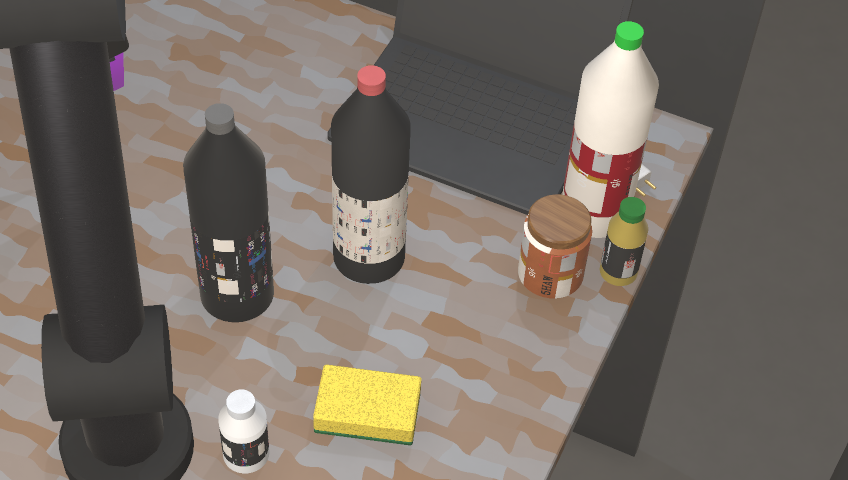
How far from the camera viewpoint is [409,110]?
2.000 meters

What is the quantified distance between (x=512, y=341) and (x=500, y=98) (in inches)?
15.04

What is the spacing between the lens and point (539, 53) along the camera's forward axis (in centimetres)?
200.6

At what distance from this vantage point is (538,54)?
200.7 cm

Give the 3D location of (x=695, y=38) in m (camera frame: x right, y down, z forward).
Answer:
(0.357, -0.265, 2.004)

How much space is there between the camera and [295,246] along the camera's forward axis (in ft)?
6.125

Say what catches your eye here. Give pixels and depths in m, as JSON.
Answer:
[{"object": "laptop", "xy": [495, 89], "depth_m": 2.028}, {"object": "bottle", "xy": [243, 432], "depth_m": 1.608}]

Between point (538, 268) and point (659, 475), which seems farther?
point (659, 475)

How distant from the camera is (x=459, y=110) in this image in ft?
6.567

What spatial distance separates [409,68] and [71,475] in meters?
0.732

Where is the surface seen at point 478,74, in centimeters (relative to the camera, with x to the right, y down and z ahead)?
(7.3, -22.2, 204.6)

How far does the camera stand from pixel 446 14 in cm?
203.2

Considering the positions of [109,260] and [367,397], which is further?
[367,397]

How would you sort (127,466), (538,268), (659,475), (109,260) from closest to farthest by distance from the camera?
(109,260), (127,466), (538,268), (659,475)

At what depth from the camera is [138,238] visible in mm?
1866

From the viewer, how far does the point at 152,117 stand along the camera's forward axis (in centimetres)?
199.2

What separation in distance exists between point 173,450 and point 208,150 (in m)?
0.328

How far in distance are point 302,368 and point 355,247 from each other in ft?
0.507
